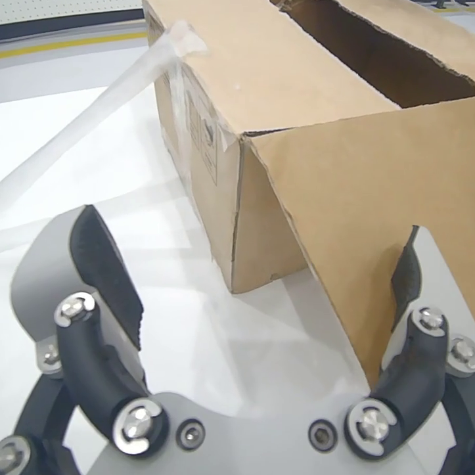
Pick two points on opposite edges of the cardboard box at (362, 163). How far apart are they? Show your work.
Real size ≈ 28.0 cm
Endpoints: (291, 272), (455, 24)
Size in pixels = √((455 - 291)² + (272 - 24)²) = 297 px
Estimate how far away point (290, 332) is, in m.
0.26
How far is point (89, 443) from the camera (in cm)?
19.5
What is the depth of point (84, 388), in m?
0.07
